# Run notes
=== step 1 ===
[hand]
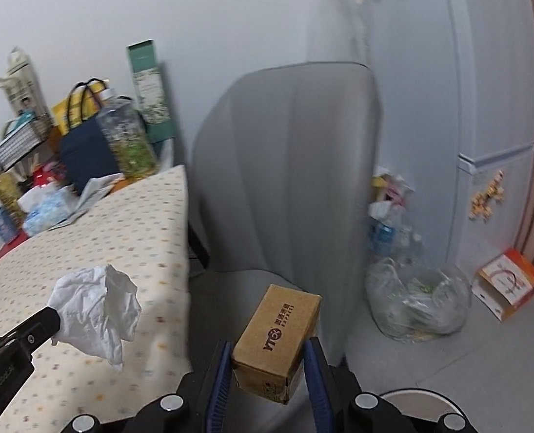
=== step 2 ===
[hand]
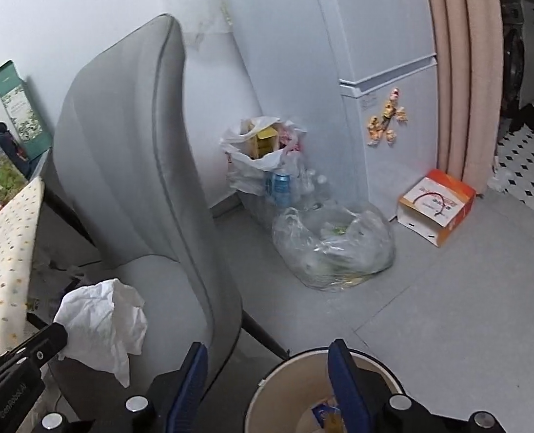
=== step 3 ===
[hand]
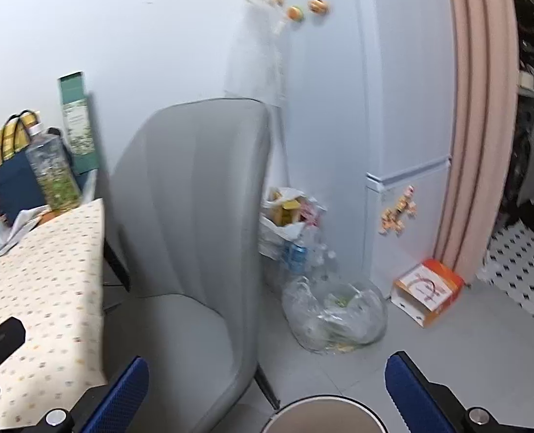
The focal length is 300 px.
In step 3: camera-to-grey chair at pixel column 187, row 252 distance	67.4 cm.
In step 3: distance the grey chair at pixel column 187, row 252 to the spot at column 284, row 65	76.3 cm.
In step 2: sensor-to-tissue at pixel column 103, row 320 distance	19.2 cm.
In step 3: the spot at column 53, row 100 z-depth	80.8 cm.
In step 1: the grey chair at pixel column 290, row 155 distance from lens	56.1 cm.
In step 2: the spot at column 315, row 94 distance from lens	84.2 cm.
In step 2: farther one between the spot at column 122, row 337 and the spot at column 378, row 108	The spot at column 378, row 108.
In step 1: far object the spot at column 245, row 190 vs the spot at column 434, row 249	The spot at column 434, row 249.
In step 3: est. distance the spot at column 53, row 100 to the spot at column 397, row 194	121.9 cm.
